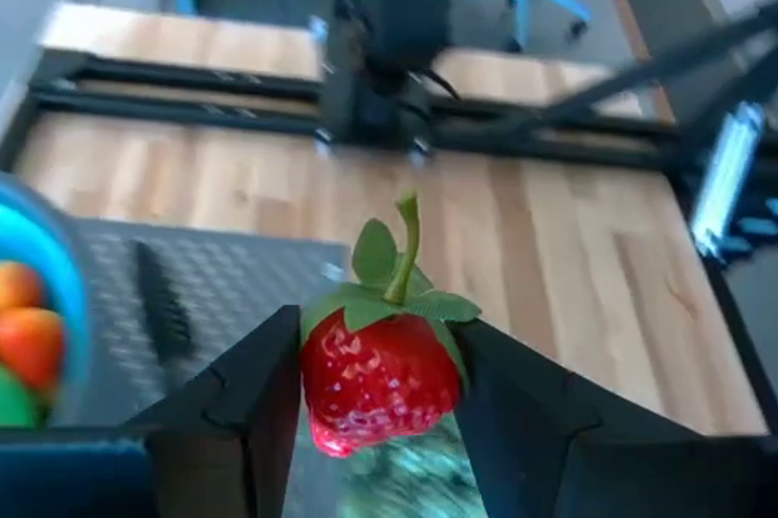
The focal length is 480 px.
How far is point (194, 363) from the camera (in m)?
0.266
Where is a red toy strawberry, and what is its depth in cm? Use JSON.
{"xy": [381, 363], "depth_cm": 8.4}
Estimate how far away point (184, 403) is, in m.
0.064
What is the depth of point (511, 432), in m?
0.073
